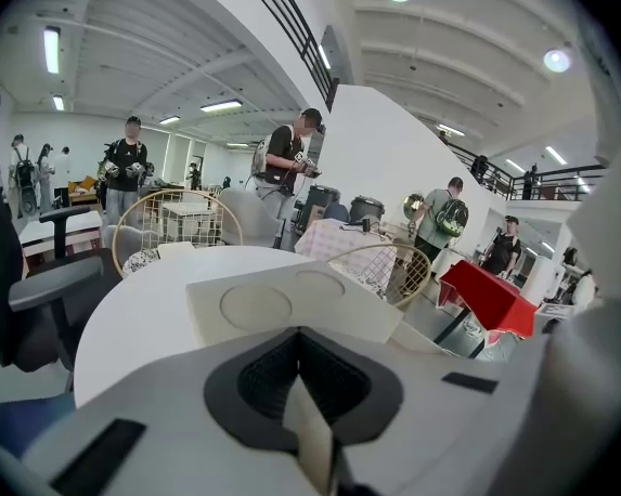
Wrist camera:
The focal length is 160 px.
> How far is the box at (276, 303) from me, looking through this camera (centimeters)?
18.0 cm
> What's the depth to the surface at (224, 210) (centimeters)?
86.6 cm
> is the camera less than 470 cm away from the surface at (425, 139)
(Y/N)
Y
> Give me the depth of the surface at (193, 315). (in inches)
5.0 in
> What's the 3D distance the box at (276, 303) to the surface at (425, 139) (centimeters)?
418.3 cm
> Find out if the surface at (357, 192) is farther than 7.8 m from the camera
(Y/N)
N
